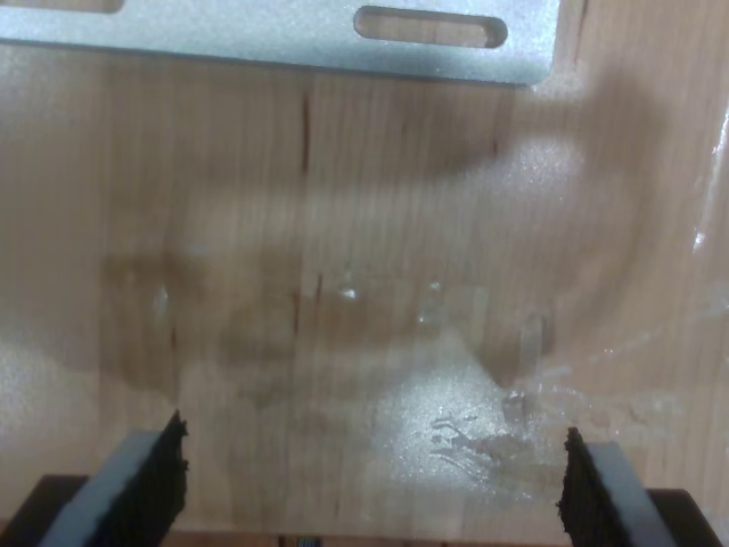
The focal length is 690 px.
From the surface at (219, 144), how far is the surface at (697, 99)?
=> 11 cm
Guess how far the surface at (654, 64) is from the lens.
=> 16 cm
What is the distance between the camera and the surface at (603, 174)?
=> 16 cm
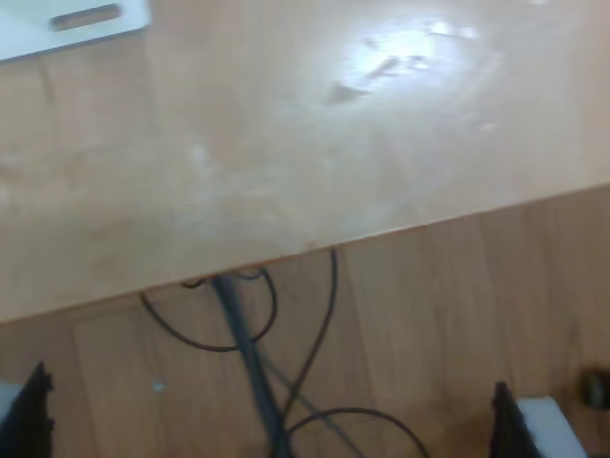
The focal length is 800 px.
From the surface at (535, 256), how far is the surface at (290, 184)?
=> 80 cm
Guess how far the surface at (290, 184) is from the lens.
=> 37 cm
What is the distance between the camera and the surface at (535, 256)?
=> 110 cm
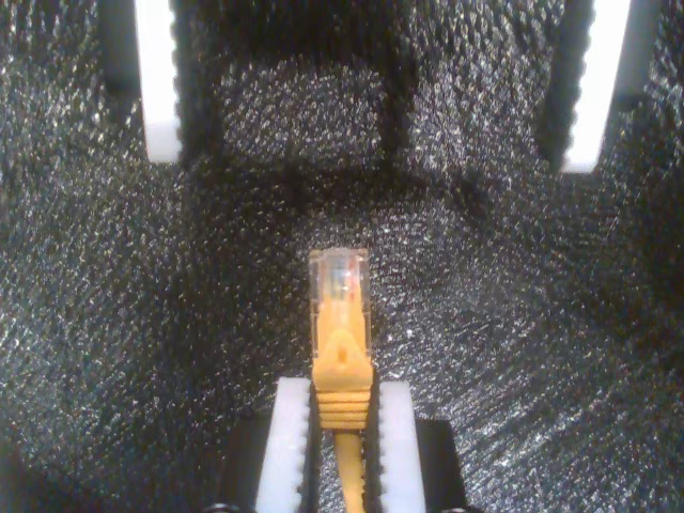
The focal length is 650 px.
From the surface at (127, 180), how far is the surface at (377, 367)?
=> 19 cm
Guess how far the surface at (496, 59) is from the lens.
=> 41 cm
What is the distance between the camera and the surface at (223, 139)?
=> 40 cm
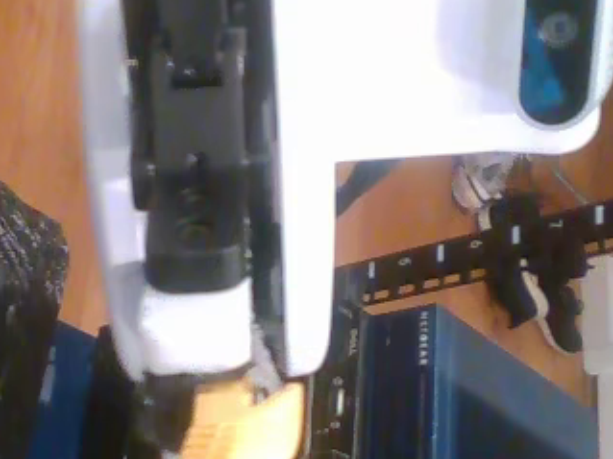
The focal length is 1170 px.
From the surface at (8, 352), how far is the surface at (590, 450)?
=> 38 cm
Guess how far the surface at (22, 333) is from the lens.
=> 68 cm
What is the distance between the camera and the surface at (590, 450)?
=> 77 cm
